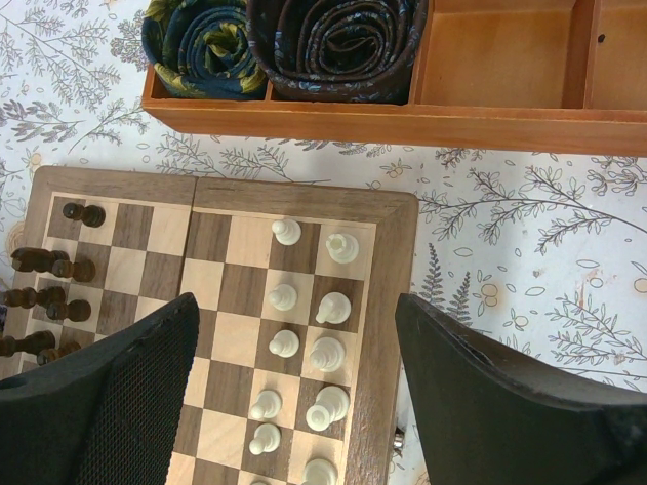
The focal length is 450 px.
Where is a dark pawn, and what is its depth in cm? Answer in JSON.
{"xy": [89, 214], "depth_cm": 30.7}
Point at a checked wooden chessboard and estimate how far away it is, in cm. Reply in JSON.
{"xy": [183, 240], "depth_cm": 29.2}
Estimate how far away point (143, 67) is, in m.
0.350
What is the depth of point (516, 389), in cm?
7.1
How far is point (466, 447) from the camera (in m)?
0.089
